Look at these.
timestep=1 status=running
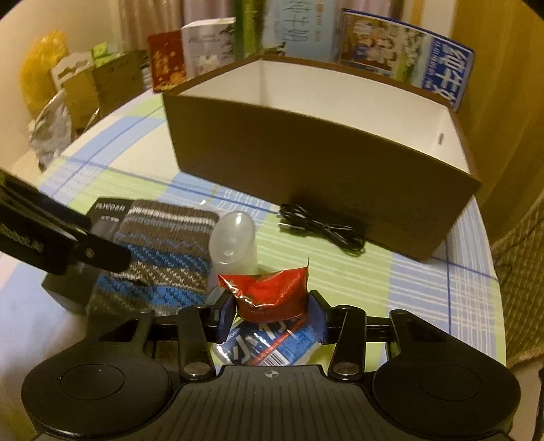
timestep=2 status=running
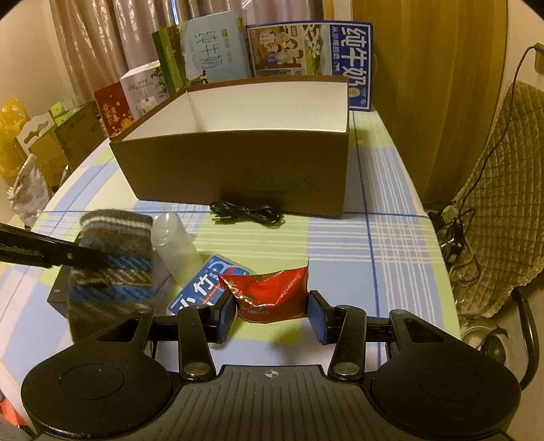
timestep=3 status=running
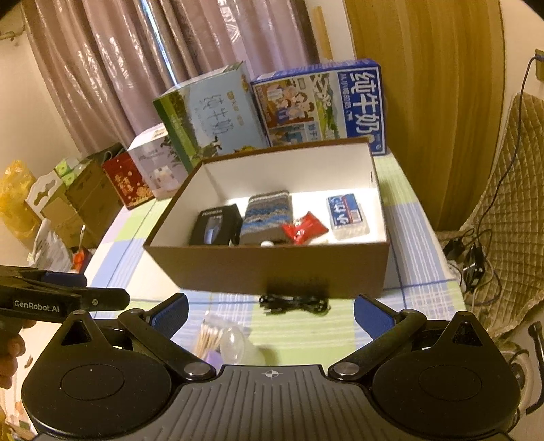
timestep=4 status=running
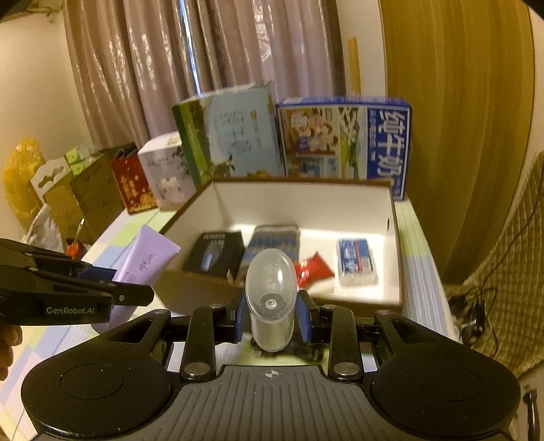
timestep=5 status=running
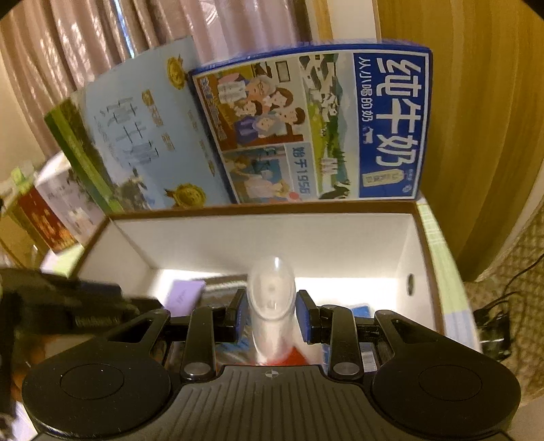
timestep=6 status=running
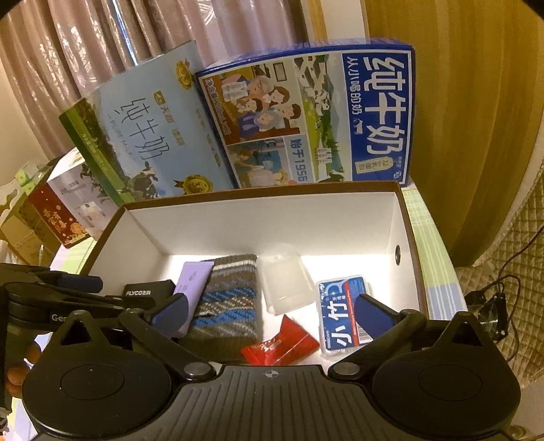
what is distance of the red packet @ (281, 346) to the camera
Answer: ~23.6 centimeters
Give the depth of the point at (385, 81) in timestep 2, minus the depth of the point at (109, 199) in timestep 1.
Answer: 30.7 centimeters
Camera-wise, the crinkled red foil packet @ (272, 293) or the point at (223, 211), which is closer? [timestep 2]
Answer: the crinkled red foil packet @ (272, 293)
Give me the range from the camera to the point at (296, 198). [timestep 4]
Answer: ~46.3 centimeters
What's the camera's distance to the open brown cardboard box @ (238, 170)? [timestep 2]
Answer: ~29.7 centimeters
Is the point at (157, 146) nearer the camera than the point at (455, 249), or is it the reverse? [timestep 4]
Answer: the point at (157, 146)
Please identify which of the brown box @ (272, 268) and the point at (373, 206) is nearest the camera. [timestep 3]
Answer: the brown box @ (272, 268)
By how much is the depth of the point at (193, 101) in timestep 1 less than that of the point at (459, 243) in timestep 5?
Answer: 33.2 centimeters
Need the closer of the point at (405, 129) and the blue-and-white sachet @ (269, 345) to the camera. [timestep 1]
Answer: the blue-and-white sachet @ (269, 345)
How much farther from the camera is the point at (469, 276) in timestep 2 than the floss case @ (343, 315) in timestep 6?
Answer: 31.8 centimeters
